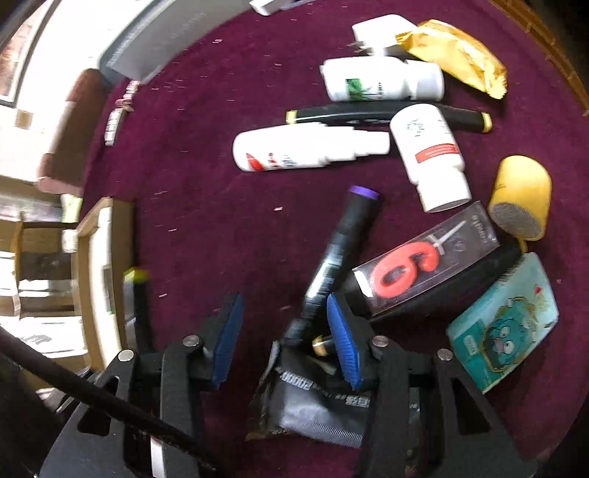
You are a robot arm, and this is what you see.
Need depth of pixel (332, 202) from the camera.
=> Approx. 13.8 centimeters
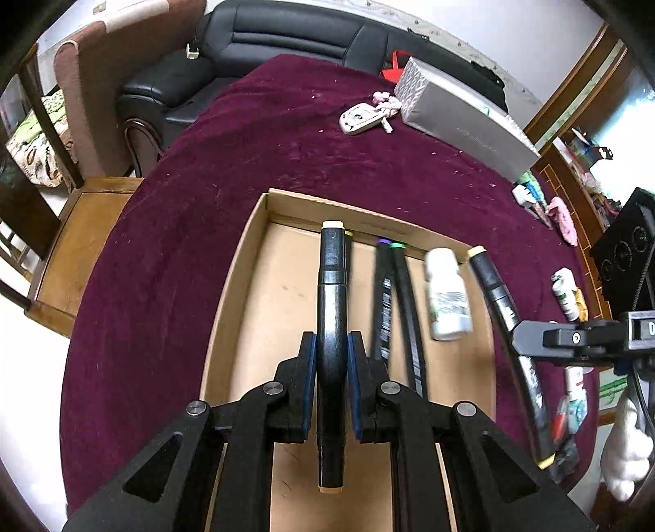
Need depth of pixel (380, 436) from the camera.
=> Approx. 6.6 centimeters
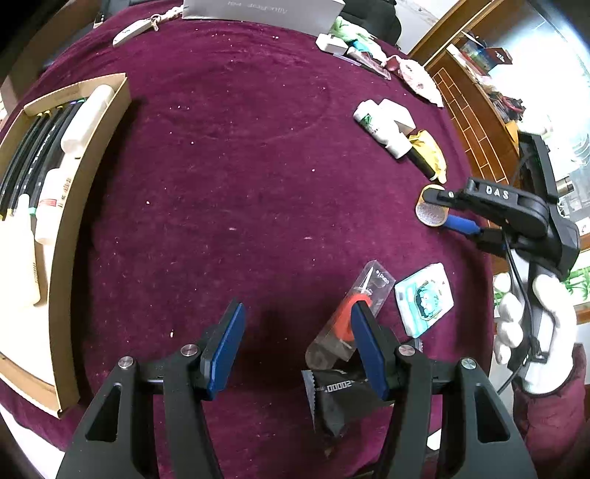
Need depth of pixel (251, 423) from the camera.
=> Approx. 13.3 centimeters
